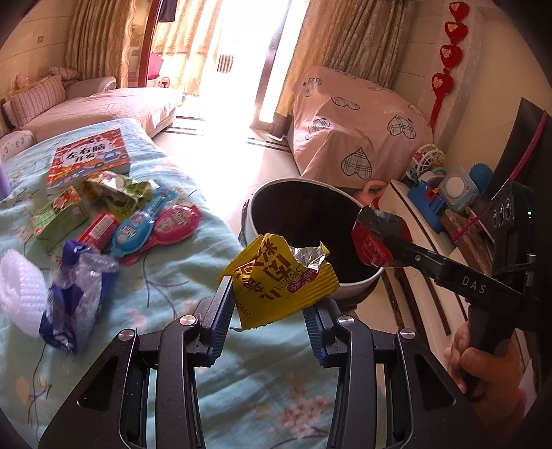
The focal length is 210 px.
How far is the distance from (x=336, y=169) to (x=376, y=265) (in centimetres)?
108.2

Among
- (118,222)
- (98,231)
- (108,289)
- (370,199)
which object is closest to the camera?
(108,289)

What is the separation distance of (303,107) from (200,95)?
2300 millimetres

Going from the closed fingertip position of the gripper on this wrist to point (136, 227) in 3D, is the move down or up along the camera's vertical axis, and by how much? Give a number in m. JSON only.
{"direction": "up", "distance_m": 0.034}

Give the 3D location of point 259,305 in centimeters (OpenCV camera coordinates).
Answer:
(-0.3, 3.8, 9.8)

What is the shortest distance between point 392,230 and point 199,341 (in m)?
0.17

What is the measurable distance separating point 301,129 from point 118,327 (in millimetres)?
1528

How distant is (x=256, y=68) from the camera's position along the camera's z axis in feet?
8.48

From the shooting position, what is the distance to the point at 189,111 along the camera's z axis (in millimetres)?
2204

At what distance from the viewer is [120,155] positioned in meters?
0.29

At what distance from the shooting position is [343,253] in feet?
1.18

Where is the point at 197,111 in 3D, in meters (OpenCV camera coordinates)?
(-0.846, -1.434, 2.267)

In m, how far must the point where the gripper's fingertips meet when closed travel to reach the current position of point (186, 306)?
0.09

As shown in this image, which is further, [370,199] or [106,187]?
[370,199]

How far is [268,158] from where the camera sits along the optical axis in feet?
5.40

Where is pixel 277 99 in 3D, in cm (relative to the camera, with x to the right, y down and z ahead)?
(11.7, -126.4, 184.3)

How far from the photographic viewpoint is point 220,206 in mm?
1094

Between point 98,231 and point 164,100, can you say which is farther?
point 164,100

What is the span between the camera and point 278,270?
0.10m

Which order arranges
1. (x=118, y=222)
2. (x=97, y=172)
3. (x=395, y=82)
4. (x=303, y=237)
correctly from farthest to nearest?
(x=395, y=82) > (x=303, y=237) > (x=97, y=172) > (x=118, y=222)

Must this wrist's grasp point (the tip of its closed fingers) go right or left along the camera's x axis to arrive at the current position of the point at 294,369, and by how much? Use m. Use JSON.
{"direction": "right", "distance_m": 0.024}

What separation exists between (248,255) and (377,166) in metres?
1.27

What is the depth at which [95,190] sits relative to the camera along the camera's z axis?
0.710 ft

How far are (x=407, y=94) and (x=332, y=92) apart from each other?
768mm

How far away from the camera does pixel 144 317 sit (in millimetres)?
157

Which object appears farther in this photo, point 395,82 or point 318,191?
point 395,82

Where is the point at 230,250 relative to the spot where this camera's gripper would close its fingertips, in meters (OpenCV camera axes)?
(-0.037, -0.009, 0.093)
